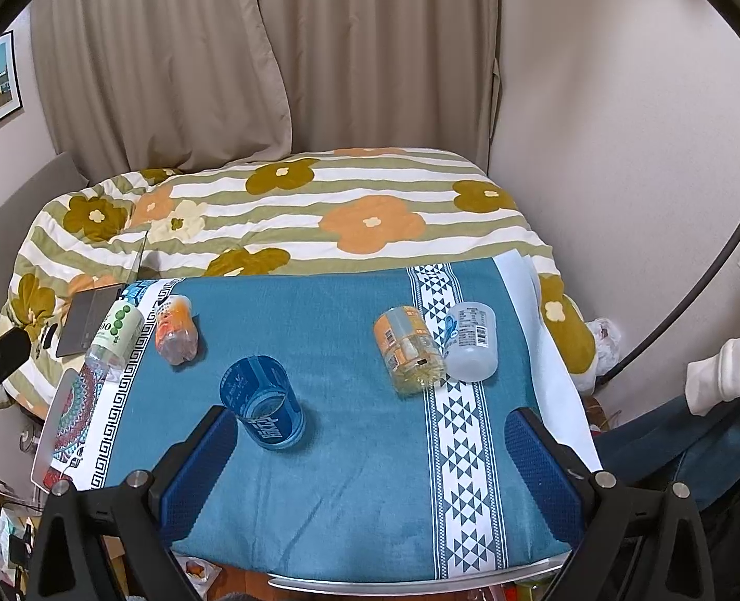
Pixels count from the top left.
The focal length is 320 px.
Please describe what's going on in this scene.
Two dark gripper fingers with blue pads reach over a table covered in a blue cloth with white patterned bands. Several plastic containers sit on the cloth, some with orange, green or blue labels. Behind the table is a bed with a striped, flowery cover, in front of closed beige curtains.
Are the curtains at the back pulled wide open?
No, they are drawn closed.
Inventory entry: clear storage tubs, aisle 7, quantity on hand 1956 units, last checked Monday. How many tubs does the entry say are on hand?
1956 units
Is the green-label bottle near (115,335) or is the table near (357,496) the farther one from the camera?
The green-label bottle sits farther back.
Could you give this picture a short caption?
Plastic containers on a blue cloth
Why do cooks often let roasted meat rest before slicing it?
Resting helps the meat hold on to its juices when it is cut.
